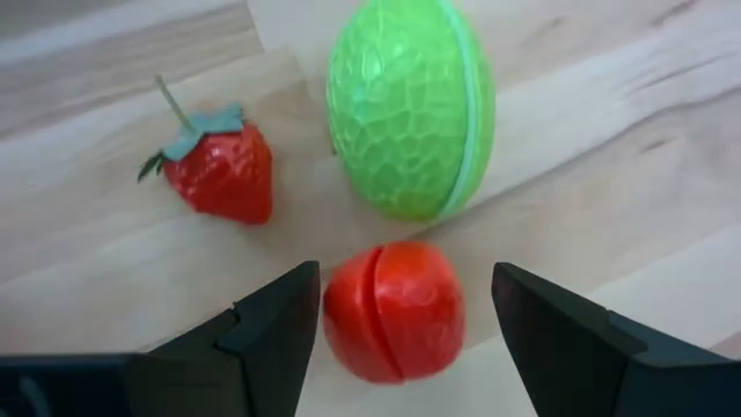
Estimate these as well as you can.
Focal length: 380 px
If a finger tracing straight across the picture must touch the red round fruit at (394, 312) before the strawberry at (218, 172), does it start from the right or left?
Right.
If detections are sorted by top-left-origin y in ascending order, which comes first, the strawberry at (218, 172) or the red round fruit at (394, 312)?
The strawberry.
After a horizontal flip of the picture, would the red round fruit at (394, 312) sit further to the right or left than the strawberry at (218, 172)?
Left.
